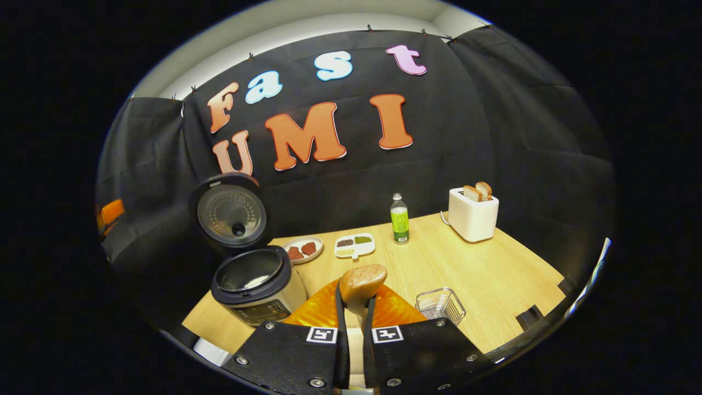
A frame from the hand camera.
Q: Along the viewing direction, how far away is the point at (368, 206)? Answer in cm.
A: 88.8
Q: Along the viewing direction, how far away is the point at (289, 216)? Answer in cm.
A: 91.9
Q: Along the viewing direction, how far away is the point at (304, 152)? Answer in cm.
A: 79.8
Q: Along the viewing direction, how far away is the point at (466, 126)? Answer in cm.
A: 70.3
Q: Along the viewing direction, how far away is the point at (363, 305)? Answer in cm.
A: 10.4
